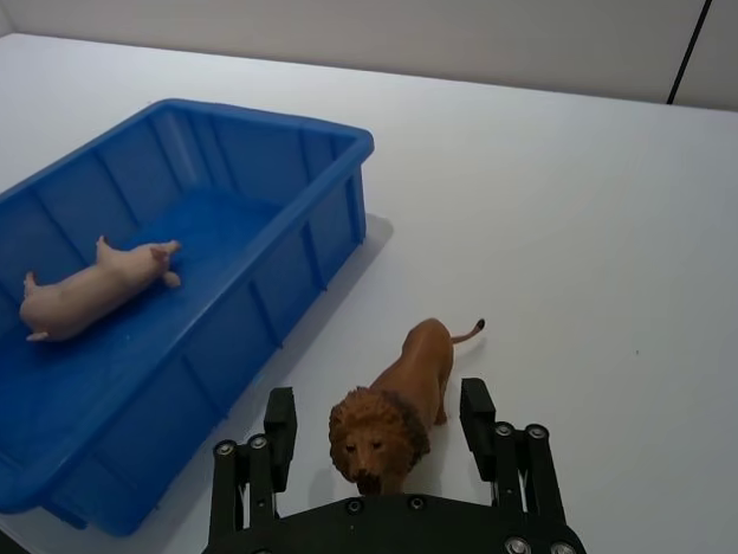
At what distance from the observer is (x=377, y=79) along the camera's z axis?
0.505 m

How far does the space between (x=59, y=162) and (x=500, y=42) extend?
39.0cm

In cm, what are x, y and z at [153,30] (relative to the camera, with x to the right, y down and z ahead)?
(-29.5, -33.8, 63.1)

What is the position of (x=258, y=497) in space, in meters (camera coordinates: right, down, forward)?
(-0.030, 0.060, 0.124)

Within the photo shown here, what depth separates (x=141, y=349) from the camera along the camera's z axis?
0.263 metres

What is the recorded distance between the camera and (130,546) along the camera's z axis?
0.192m

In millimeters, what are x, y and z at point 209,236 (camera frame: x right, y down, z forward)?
(-114, -29, 331)

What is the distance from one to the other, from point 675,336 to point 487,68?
0.335 meters

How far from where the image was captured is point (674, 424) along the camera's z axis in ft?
0.684

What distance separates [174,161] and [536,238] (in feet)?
0.882

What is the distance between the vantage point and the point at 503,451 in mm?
140

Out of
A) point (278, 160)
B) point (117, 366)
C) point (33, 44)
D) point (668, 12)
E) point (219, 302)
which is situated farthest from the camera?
point (33, 44)

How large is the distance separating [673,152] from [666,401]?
23.2 cm

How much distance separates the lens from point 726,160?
0.345m

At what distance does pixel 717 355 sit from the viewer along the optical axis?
23.1 centimetres

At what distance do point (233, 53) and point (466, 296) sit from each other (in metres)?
0.497

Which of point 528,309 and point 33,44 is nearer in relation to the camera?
point 528,309

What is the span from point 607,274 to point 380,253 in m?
0.138

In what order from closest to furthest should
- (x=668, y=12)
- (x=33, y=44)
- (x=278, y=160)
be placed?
(x=278, y=160) < (x=668, y=12) < (x=33, y=44)

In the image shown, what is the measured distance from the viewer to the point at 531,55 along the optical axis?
443 millimetres

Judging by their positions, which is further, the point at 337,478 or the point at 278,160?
the point at 278,160

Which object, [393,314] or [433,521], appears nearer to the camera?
[433,521]

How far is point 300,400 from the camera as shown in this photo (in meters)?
0.234
